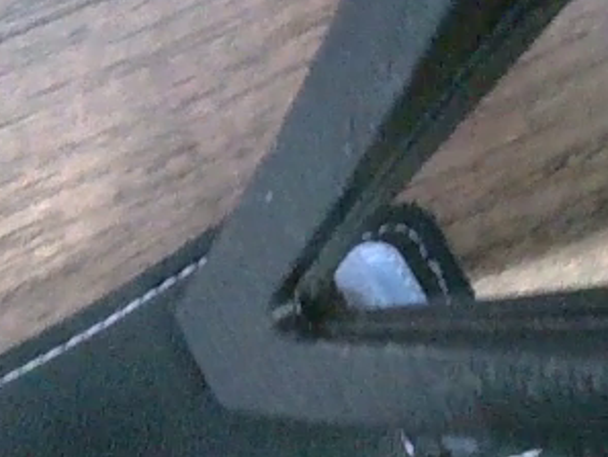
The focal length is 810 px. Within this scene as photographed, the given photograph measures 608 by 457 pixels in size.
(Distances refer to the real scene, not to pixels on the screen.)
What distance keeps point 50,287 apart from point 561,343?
0.074 meters

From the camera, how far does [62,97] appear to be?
0.116 metres

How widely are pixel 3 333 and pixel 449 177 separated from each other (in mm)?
66

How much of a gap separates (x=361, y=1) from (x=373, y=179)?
1.5 cm

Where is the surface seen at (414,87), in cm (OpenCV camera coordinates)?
(0.8, -1.1, 6.3)

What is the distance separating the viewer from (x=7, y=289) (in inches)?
4.36

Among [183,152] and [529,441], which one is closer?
[529,441]

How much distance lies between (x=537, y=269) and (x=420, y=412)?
0.046 m

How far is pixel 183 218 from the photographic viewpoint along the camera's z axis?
0.369 ft

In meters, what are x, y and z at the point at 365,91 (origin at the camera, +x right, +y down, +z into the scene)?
(0.005, -0.011, 0.065)

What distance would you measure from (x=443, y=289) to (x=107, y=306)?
0.151 ft

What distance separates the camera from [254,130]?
0.375ft

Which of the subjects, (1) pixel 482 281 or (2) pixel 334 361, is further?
(1) pixel 482 281

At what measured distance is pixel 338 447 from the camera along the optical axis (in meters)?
0.099

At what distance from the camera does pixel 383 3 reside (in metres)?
0.061

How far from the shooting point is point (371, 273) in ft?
0.357

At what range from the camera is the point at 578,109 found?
0.115m

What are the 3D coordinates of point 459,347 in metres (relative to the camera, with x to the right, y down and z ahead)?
(0.013, 0.010, 0.067)

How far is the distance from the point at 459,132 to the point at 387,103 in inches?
2.09

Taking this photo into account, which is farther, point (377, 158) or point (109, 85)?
point (109, 85)

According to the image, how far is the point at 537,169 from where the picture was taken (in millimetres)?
113
